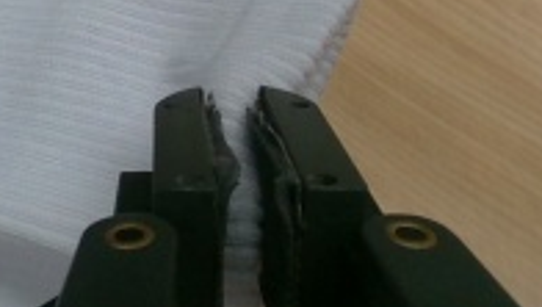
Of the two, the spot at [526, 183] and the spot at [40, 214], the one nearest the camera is the spot at [40, 214].
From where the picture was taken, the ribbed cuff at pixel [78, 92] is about 4 inches away.
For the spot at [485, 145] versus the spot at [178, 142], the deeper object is the spot at [485, 145].
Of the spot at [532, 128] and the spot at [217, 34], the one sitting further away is the spot at [532, 128].
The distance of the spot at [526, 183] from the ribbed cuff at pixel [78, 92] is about 5 inches.
